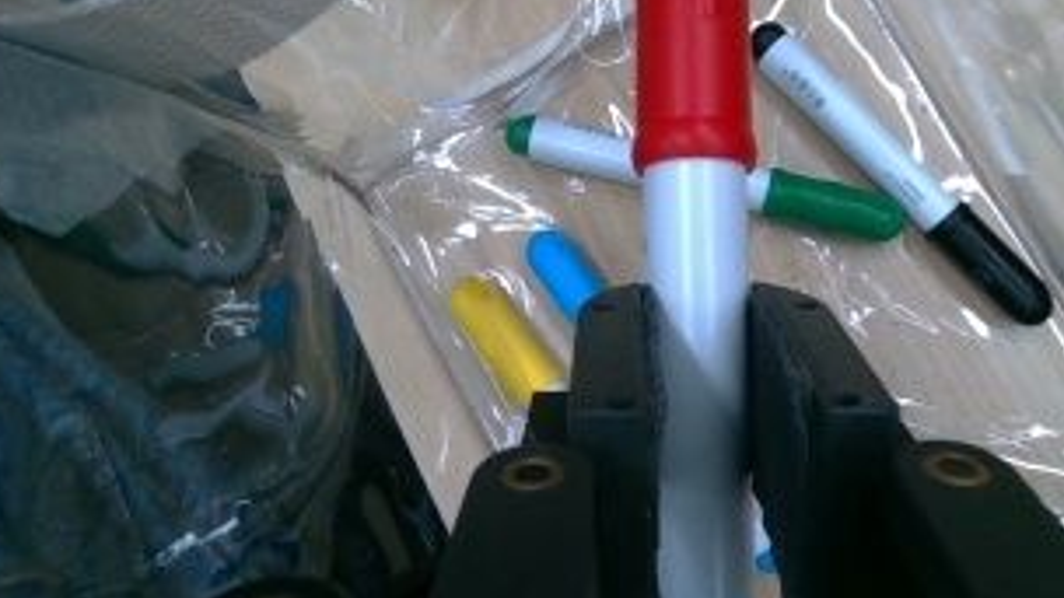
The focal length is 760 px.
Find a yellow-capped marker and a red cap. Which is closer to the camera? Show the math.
Yellow-capped marker: at (523, 368), depth ≈ 25.3 cm
Red cap: at (691, 19), depth ≈ 11.2 cm
Compare the depths: 11.2 < 25.3
Closer: red cap
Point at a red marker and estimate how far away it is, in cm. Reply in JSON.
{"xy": [691, 131], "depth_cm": 10.8}
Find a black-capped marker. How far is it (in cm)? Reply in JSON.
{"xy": [957, 229], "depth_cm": 24.7}
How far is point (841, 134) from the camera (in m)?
0.255
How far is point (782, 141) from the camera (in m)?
0.265
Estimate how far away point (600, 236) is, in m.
0.266
